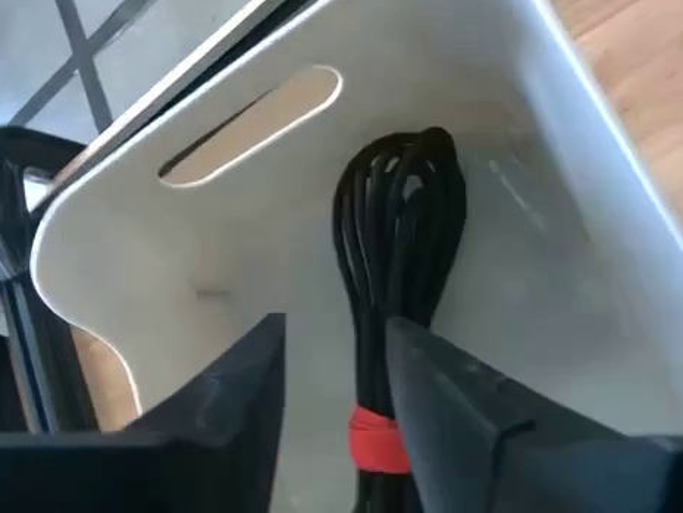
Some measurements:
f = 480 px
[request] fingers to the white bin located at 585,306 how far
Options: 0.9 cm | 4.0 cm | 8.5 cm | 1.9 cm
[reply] 8.5 cm
